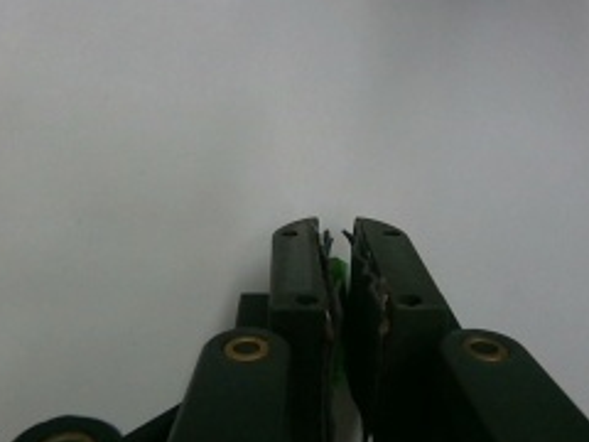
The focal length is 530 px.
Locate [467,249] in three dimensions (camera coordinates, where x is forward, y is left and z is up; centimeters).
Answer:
(12.1, -3.9, -0.6)

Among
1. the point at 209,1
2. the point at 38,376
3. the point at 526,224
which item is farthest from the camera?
the point at 209,1

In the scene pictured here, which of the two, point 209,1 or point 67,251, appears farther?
point 209,1

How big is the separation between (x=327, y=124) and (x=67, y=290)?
0.234ft

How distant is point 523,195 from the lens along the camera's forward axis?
128 millimetres

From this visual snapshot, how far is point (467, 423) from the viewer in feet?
0.199

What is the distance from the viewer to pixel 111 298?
0.109m

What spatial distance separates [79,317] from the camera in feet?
0.349

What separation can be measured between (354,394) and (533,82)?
103 mm

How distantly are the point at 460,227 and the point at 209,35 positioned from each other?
81 mm

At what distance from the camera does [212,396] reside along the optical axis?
0.197 ft

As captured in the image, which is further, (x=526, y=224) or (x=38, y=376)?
(x=526, y=224)

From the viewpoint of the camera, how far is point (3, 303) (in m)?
0.106

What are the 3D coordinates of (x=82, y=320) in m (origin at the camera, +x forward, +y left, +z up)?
(0.106, 0.043, -0.020)

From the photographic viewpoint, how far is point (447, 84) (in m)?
0.142

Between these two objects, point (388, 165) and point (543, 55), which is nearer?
point (388, 165)

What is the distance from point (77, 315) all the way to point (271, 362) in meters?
0.058

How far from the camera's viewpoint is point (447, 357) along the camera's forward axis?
68 mm

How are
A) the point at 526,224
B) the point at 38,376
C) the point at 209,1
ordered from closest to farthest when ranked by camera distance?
the point at 38,376 < the point at 526,224 < the point at 209,1

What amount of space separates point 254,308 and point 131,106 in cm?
6.9

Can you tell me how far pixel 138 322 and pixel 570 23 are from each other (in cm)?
14.3

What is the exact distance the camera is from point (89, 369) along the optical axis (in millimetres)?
102

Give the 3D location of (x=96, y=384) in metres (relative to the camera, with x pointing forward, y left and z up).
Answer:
(0.101, 0.038, -0.032)
